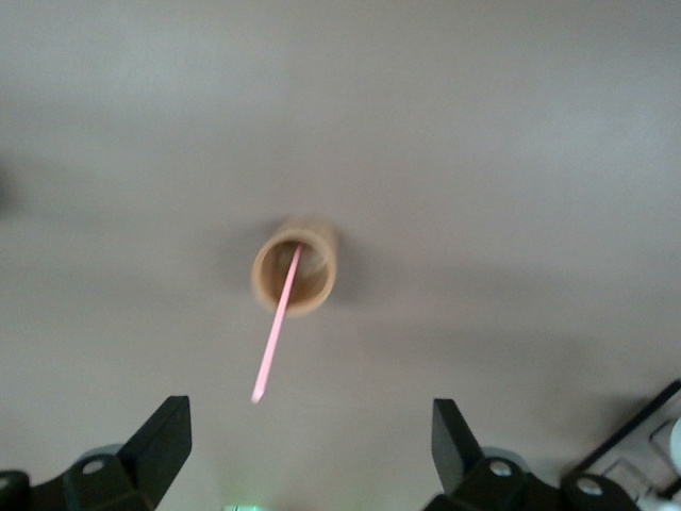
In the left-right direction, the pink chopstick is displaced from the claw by 5 cm left.
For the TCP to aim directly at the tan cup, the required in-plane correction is 2 cm left and 6 cm up.
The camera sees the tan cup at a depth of 41 cm.
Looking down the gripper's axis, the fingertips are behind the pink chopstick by 19 cm.
